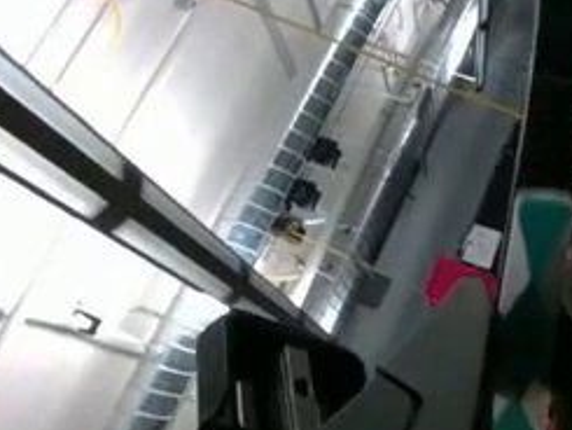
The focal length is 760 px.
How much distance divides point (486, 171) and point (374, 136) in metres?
0.780

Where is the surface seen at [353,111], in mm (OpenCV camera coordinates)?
(459, -680, 4941)

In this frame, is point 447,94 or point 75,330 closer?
point 75,330

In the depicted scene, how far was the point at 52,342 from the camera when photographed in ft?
11.920

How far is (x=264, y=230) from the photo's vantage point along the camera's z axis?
174.82 inches

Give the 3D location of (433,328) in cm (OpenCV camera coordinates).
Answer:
(1.7, 1.3, 8.6)

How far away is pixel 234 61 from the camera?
13.012 ft

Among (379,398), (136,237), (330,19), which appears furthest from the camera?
(330,19)

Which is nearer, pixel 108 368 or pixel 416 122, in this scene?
pixel 108 368

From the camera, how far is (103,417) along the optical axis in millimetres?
4194

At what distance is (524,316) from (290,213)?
4577 mm

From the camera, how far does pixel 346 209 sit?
15.589 ft

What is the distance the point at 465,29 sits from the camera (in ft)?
16.496

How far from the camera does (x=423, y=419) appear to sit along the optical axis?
2.55 inches

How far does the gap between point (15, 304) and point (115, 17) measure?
1.230 meters

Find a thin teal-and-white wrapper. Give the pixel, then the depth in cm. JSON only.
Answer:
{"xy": [524, 386], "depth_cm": 9.4}

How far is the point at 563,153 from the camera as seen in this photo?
0.288 feet

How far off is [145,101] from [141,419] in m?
1.701
